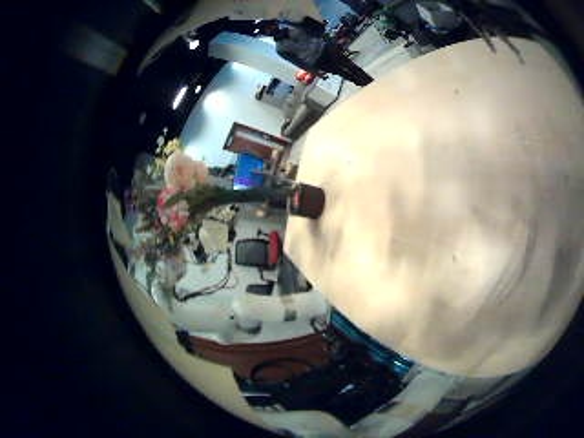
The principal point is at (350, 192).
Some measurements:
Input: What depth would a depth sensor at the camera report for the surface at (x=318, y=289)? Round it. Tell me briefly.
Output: Depth: 15 in.
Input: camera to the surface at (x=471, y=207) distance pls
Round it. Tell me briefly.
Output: 6 in or so.
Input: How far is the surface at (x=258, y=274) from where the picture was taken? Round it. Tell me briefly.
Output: 63 in, roughly.
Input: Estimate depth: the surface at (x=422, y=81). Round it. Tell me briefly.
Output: Maybe 10 in.
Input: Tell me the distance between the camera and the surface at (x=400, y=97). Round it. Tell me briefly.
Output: Depth: 12 in.
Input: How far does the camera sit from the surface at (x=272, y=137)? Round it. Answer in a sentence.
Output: It's about 142 in away.
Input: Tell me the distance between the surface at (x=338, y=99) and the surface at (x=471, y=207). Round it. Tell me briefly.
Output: roughly 113 in
